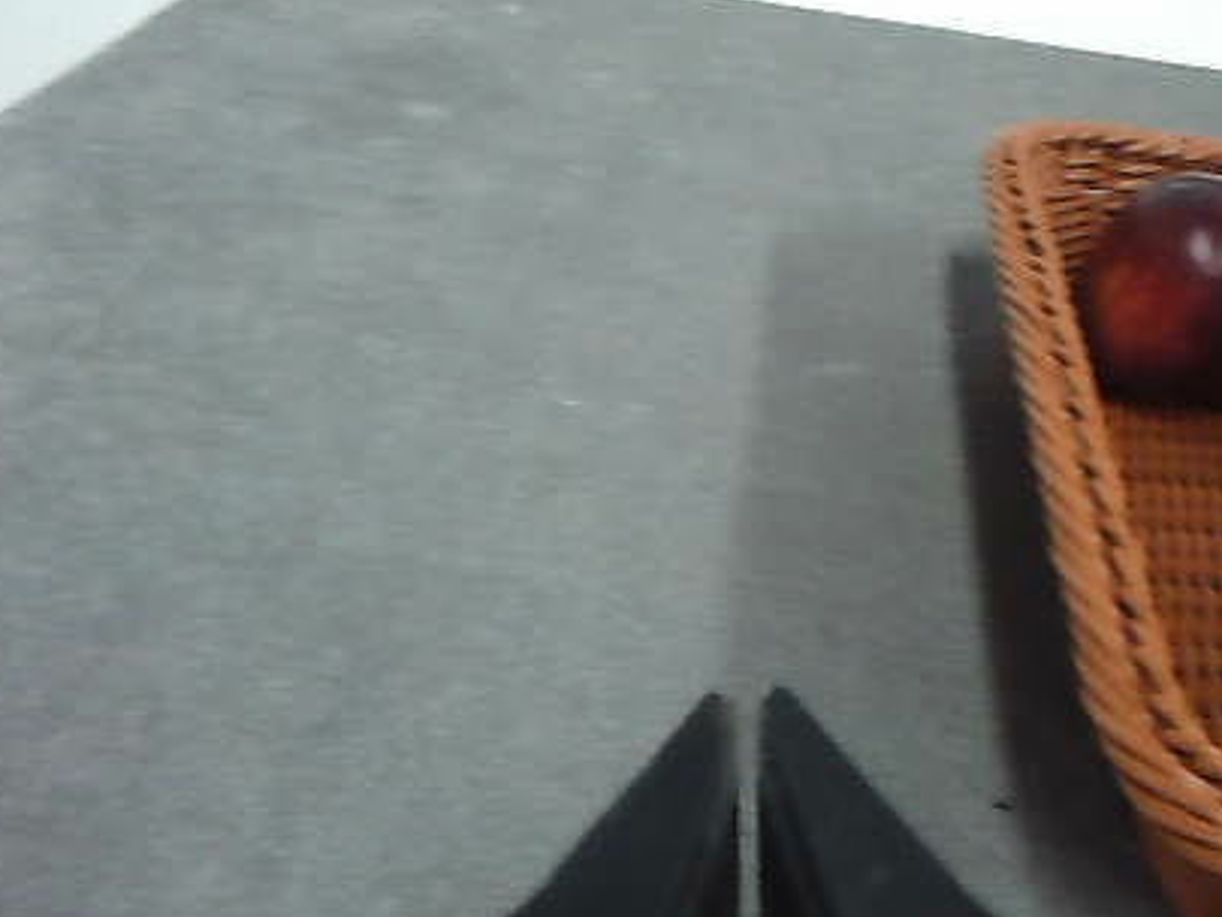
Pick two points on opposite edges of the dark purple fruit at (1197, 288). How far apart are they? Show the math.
Physical size ~ 6.3 cm
Edge pixels: (1197, 176), (1197, 405)
Apparent size = 405 - 176 = 229 px
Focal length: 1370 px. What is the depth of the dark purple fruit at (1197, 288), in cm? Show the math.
Depth = focal length * physical size / apparent size = 1370 * 6.3 / 229 = 37.7 cm
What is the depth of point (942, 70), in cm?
65.7
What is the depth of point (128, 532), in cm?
30.8
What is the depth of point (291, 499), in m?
0.325
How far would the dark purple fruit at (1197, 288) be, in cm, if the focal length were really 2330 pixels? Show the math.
Depth = focal length * physical size / apparent size = 2330 * 6.3 / 229 = 64.1 cm
